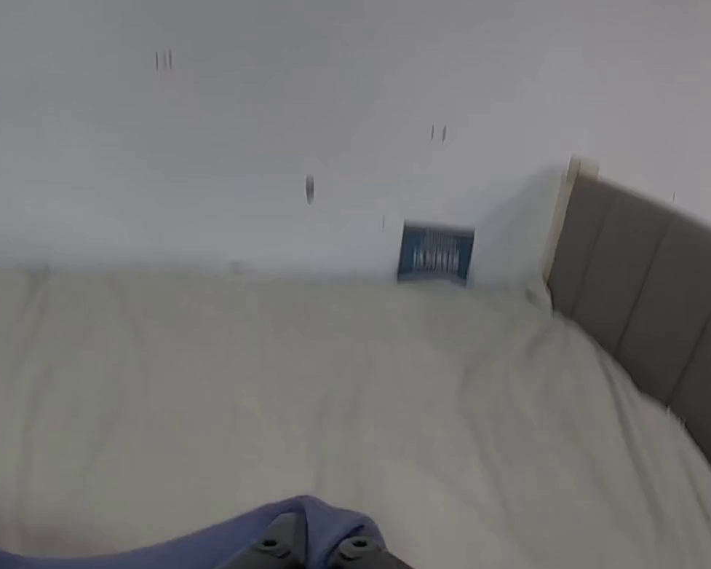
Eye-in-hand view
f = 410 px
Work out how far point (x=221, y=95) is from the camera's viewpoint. 32.6 inches
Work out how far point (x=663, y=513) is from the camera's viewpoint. 13.7 inches
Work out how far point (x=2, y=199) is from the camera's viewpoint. 33.3 inches
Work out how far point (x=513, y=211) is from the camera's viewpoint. 38.5 inches
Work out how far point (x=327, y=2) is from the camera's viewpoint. 30.2 inches
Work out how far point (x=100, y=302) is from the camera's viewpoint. 27.1 inches
